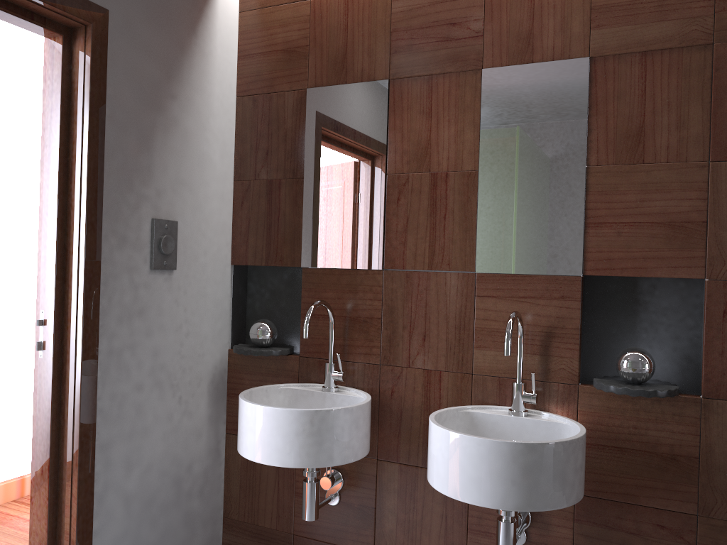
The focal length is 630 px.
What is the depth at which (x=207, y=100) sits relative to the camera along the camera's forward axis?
2230 mm

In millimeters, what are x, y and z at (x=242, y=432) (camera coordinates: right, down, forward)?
(-361, 478, 1880)

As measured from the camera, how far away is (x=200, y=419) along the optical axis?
2248mm

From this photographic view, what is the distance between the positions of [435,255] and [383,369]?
420 mm

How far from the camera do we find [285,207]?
2.27m

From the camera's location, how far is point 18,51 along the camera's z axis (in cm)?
327

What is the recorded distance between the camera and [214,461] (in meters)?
2.33

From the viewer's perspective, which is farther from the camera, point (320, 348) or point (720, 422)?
point (320, 348)

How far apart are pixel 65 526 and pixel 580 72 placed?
6.48 feet

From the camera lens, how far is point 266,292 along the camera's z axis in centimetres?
245

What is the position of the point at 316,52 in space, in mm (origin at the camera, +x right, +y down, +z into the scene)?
(-164, -776, 2224)

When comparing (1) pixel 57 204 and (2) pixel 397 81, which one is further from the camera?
(2) pixel 397 81

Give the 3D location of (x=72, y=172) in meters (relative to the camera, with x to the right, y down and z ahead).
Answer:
(-0.83, -0.28, 1.80)

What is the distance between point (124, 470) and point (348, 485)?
28.6 inches

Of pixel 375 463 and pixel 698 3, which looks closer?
pixel 698 3

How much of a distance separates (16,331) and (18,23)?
208 centimetres

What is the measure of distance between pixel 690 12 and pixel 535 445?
4.07 ft

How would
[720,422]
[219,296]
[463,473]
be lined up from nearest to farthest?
1. [463,473]
2. [720,422]
3. [219,296]

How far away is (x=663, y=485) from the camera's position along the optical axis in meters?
1.73

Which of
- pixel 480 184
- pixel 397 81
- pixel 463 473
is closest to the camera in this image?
pixel 463 473

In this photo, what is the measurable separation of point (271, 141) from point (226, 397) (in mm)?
970

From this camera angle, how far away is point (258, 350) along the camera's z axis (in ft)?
7.25

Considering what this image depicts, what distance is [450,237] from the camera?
2.00 metres
